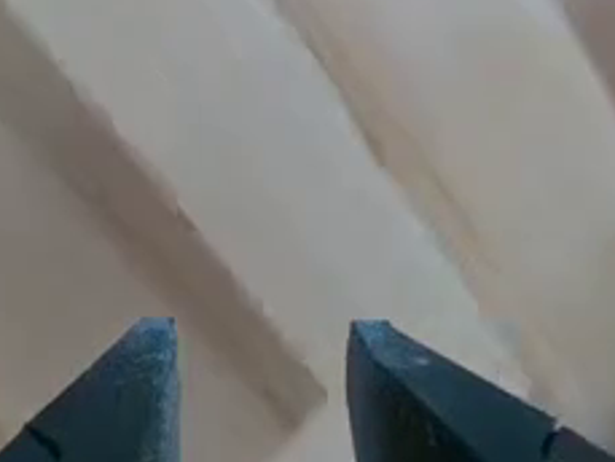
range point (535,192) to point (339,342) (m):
0.05
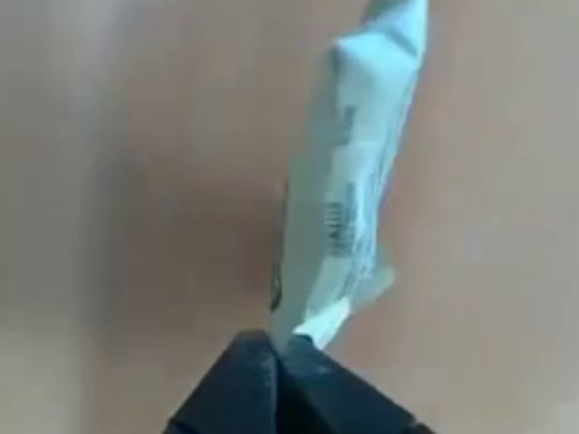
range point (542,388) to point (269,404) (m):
0.08
